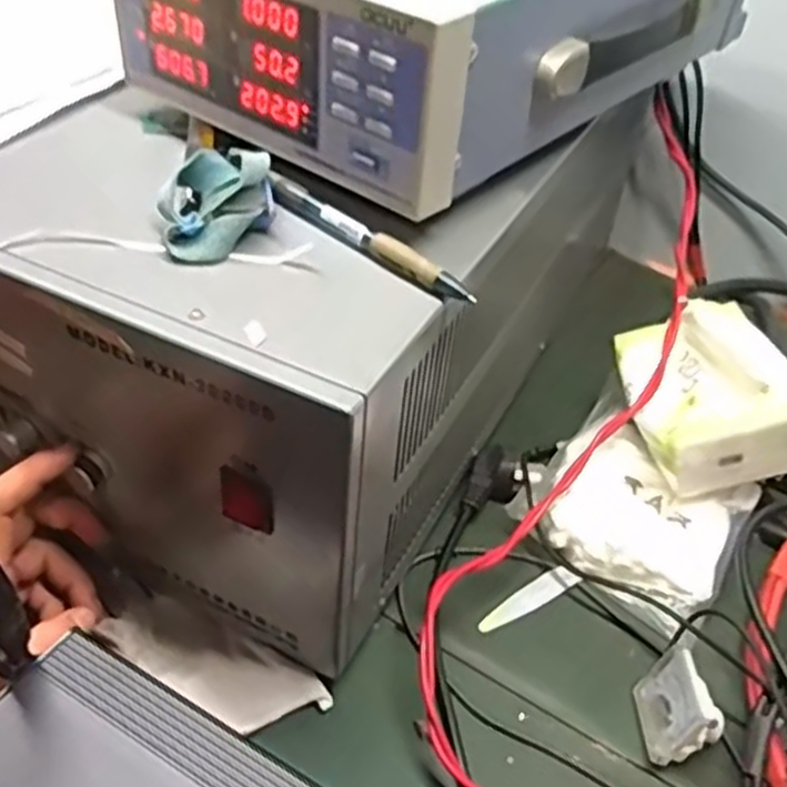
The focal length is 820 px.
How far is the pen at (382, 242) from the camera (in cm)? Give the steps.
Opposite edges: (270, 181), (476, 302)
Actual span across the line of sight ≈ 11.2 cm
Span in the image = √((476 - 270)² + (302 - 181)²) = 239 px
Distance = focal length · actual span / span in the image = 820 · 11.2 / 239 = 38.4 cm
